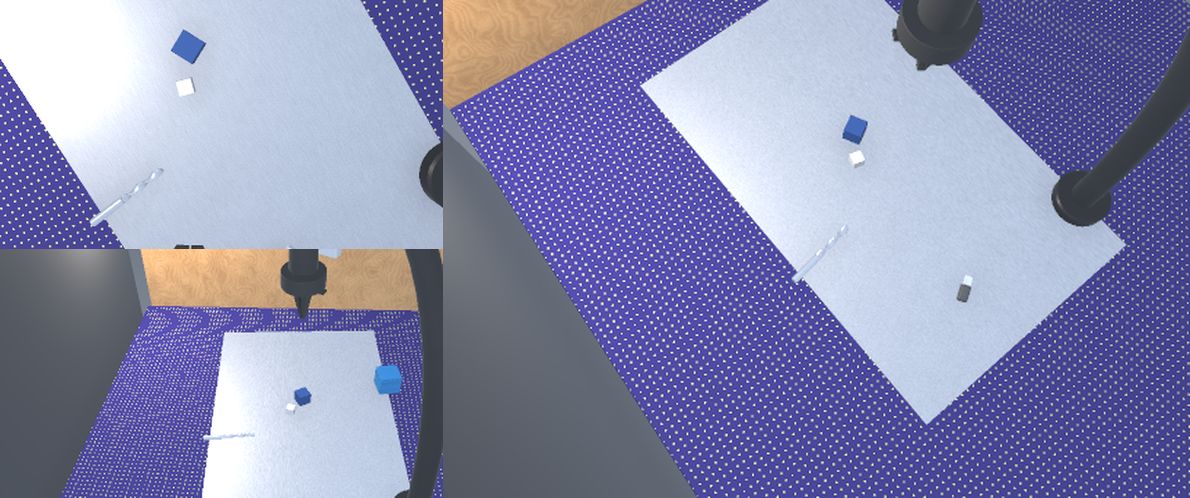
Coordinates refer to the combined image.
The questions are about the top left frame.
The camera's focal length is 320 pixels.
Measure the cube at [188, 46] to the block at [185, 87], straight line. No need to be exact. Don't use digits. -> fifty millimetres
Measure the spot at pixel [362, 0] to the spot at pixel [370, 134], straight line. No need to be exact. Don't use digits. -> one hundred sixty-eight millimetres
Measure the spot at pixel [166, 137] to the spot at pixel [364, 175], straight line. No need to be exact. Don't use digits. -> two hundred sixty millimetres
